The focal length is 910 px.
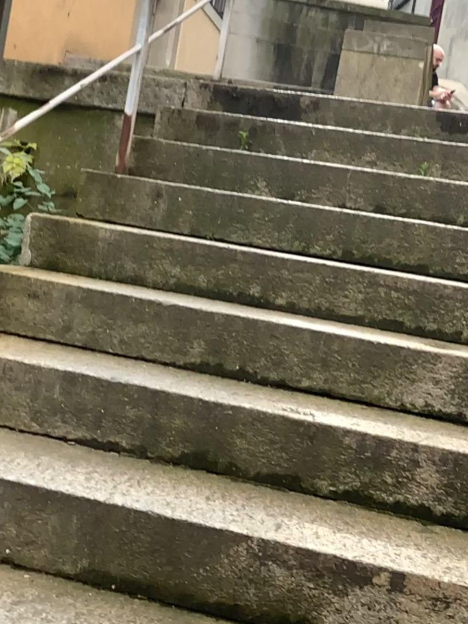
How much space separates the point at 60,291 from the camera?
2.49 meters

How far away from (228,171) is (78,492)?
1.75m

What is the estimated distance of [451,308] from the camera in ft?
8.33

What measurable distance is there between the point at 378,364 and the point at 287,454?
42cm

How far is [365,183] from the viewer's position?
3209mm

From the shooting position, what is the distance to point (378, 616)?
1647 mm

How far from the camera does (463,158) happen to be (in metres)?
3.40

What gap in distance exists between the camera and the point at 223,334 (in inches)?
94.0

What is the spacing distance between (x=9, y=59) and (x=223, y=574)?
3850 mm

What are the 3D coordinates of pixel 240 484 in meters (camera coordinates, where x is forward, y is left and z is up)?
(2.00, -0.02, -0.37)

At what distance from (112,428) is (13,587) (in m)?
0.47

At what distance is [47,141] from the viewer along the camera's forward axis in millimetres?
3725

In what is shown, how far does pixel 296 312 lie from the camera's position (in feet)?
8.52

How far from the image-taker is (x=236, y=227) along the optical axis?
296 cm

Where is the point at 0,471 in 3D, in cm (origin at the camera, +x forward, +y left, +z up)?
(183, 46, -31)

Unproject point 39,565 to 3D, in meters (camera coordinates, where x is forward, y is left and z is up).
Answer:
(1.80, 0.37, -0.49)
